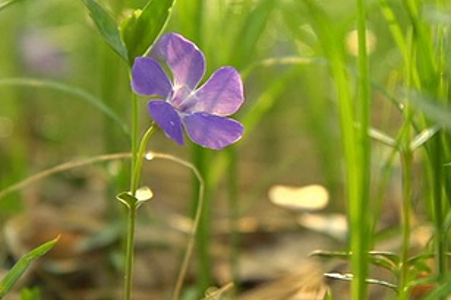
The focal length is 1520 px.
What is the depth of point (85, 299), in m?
0.606
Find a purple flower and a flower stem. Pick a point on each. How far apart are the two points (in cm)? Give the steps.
Purple flower: at (188, 94), depth ≈ 44.5 cm
Flower stem: at (131, 227), depth ≈ 42.3 cm
Gap across the image ≈ 4.0 cm
Depth gap = 44.5 − 42.3 = 2.2 cm
Total distance = √(gap across the image² + depth gap²) = √(4.0² + 2.2²) = 4.6 cm
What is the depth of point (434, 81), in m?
0.438
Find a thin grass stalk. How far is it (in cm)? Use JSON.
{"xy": [349, 158], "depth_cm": 44.4}
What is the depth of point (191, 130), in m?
0.439
